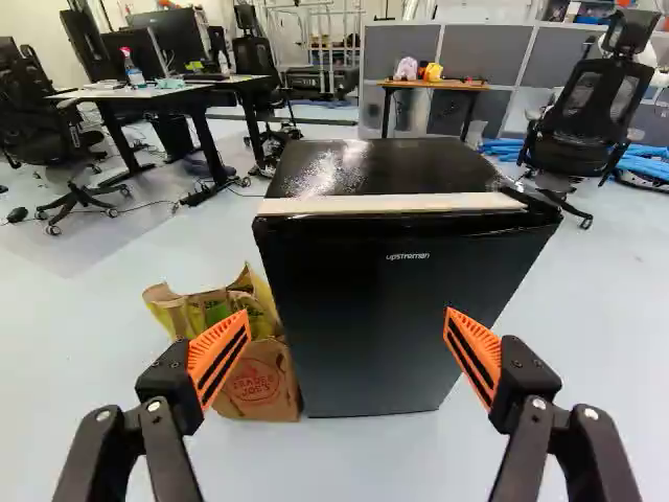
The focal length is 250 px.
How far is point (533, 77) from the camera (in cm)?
237.1
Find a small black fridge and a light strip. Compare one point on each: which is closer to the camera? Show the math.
Small black fridge: pixel (386, 303), depth ≈ 46.5 cm
Light strip: pixel (396, 202), depth ≈ 39.5 cm
Depths: 39.5 < 46.5
Closer: light strip
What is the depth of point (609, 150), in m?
1.492
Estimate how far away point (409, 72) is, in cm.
233.2
